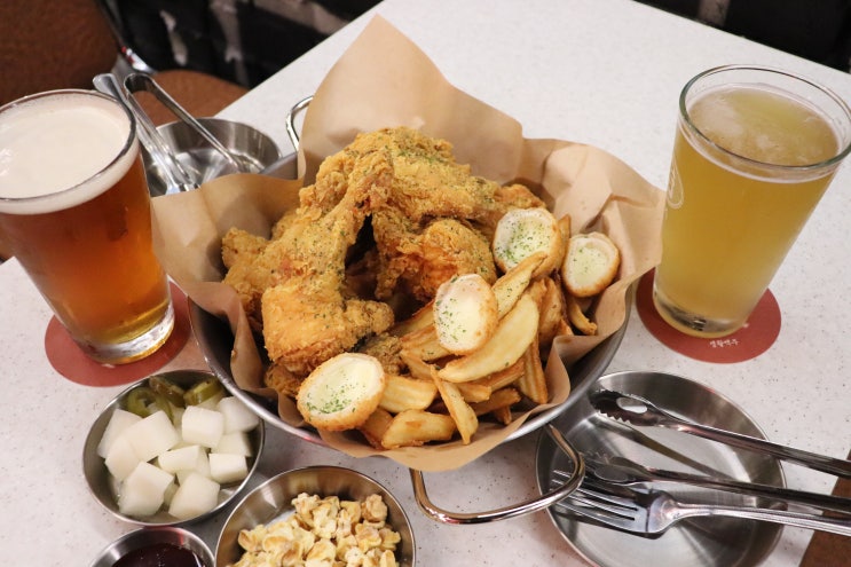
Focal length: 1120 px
Q1. Exceeds 20 centimeters in width: the brown parchment paper liner near 477,141?
A1. yes

Q2. What size is the red coaster near 117,372 along its longest edge (centimeters)? Round it.
A2. 8

